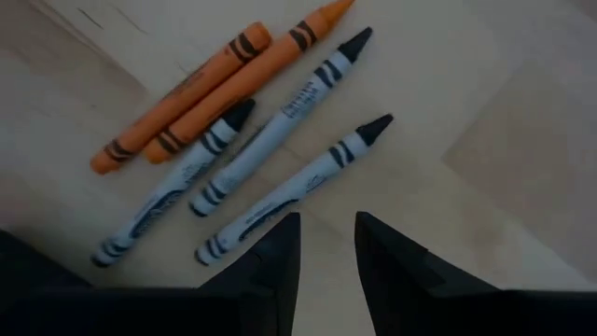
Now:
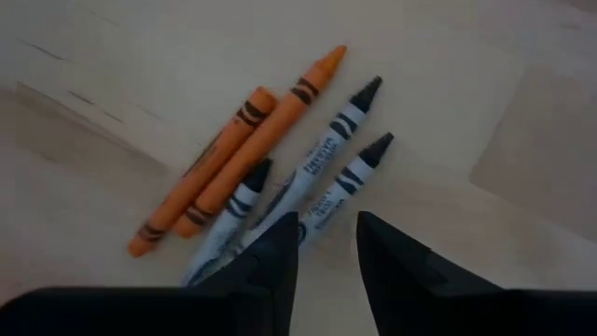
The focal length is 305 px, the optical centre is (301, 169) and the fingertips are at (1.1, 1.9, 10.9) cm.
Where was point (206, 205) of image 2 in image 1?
[181, 134]
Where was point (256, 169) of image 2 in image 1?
[239, 107]
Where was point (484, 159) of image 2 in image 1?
[458, 141]
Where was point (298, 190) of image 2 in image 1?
[273, 133]
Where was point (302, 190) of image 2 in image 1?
[276, 133]
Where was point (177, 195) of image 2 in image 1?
[152, 118]
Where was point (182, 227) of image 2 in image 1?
[152, 152]
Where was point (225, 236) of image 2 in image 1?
[195, 169]
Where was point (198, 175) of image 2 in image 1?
[177, 101]
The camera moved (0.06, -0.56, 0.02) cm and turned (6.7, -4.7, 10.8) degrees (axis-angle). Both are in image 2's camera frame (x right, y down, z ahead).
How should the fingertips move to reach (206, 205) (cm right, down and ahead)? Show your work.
In image 1: (181, 134)
Lens distortion: small
With the camera's turn undone = (181, 134) rotated by (-6.7, 4.7, -10.8) degrees = (208, 190)
Shift in y = 190 - 205 = -15 px
Pixels from centre = 190 - 169 = 21 px
Depth = (focal length · move down - pixels from centre · move ahead) / shift = (305 · (-0.56) - 21 · 0.02) / (-15) = (-170.8 - 0.42) / (-15) = -171.22 / (-15) = 11.4 cm
Right of the camera = (x - centre x) · depth / focal length = (206 - 301) · 11.4 / 305 = -3.6 cm
Down from the camera = (y - centre y) · depth / focal length = (205 - 169) · 11.4 / 305 = 1.3 cm
Offset = (right, down, depth) - fingertips = (-3.6, 1.3, 11.4) - (1.1, 1.9, 10.9) = (-4.7, -0.6, 0.5) cm
Is that point where the fingertips would close? maybe
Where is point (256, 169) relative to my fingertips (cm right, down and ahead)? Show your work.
In image 1: (239, 107)
Lens distortion: small
With the camera's turn undone = (239, 107) rotated by (-6.7, 4.7, -10.8) degrees = (258, 154)
Shift in y = 154 - 169 = -15 px
Pixels from centre = 154 - 169 = -15 px
Depth = (focal length · move down - pixels from centre · move ahead) / shift = (305 · (-0.56) - (-15) · 0.02) / (-15) = (-170.8 - (-0.3)) / (-15) = -170.5 / (-15) = 11.4 cm
Right of the camera = (x - centre x) · depth / focal length = (256 - 301) · 11.4 / 305 = -1.7 cm
Down from the camera = (y - centre y) · depth / focal length = (169 - 169) · 11.4 / 305 = 0.0 cm
Offset = (right, down, depth) - fingertips = (-1.7, 0.0, 11.4) - (1.1, 1.9, 10.9) = (-2.8, -1.9, 0.5) cm
Is that point where the fingertips would close? maybe
